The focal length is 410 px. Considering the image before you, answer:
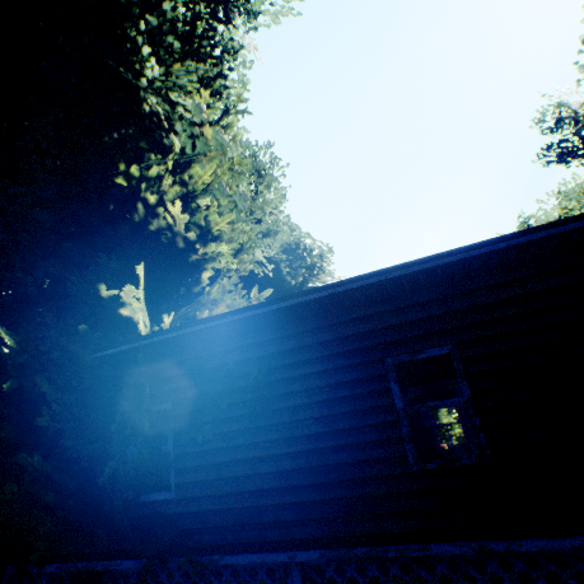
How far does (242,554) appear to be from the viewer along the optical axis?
627 cm

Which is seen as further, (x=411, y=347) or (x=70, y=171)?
(x=70, y=171)

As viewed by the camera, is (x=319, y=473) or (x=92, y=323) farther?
(x=92, y=323)

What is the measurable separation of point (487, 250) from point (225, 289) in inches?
166

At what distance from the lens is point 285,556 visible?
597cm

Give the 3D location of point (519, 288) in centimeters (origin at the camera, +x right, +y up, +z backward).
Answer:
(326, 6, -613)

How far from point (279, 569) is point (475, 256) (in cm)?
529

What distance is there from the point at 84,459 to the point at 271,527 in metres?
3.74

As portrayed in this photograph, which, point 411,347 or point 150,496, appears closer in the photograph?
point 411,347

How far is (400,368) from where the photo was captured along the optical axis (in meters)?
11.5

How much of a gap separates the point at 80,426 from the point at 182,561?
2.93 meters

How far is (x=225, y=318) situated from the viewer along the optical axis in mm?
6231

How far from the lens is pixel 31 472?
229 inches

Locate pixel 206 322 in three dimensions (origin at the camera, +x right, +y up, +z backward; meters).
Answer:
(-1.35, -0.48, -6.31)

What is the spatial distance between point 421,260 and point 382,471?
307 centimetres

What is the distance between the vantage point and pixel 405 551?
5520 millimetres

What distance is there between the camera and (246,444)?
679 centimetres

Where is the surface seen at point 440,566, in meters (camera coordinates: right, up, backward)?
(1.91, -3.57, -5.51)

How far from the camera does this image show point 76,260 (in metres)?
9.23

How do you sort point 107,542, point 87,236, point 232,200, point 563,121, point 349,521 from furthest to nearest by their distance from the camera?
point 563,121
point 232,200
point 87,236
point 107,542
point 349,521

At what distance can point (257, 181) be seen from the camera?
19649mm

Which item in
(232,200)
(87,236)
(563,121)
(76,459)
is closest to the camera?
(76,459)

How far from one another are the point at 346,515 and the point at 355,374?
6.58 ft
